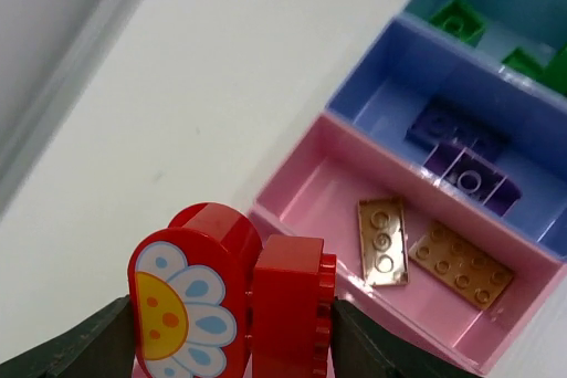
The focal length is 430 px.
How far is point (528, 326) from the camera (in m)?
0.291
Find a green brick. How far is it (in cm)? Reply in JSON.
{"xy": [455, 17], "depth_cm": 30.9}
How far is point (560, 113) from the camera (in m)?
0.246
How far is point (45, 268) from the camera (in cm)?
38.6
